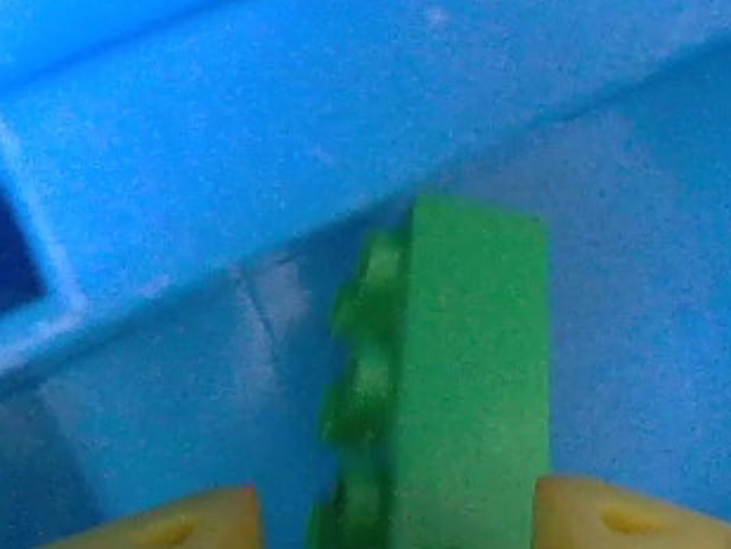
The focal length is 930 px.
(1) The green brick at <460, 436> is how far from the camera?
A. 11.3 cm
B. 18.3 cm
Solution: A. 11.3 cm
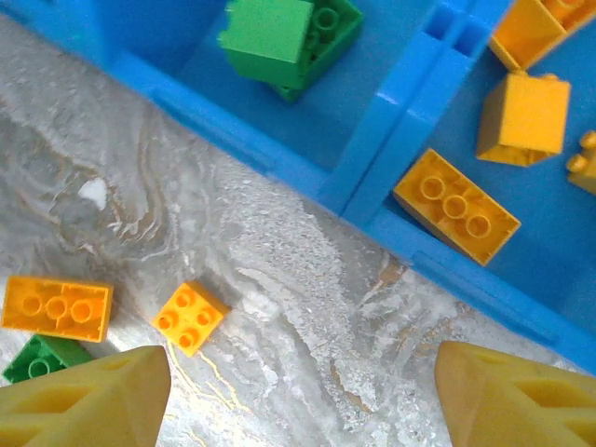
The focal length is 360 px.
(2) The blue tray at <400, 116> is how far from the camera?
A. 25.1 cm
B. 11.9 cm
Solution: B. 11.9 cm
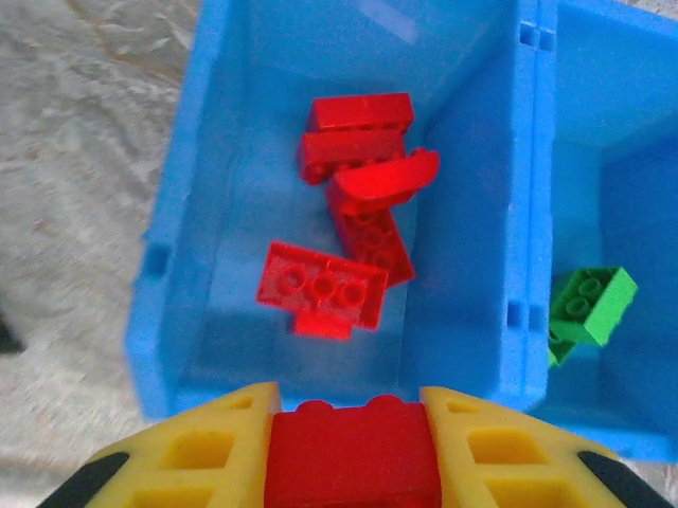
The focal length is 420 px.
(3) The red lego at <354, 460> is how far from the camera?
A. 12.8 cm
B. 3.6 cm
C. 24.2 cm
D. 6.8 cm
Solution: D. 6.8 cm
